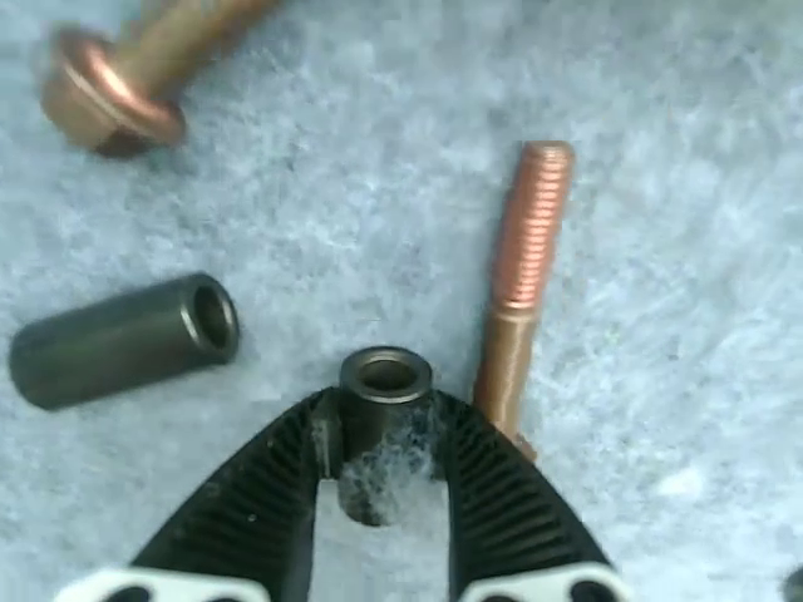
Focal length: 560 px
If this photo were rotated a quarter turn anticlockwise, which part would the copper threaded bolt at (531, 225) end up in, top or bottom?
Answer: top
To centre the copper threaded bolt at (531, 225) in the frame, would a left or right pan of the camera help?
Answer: right
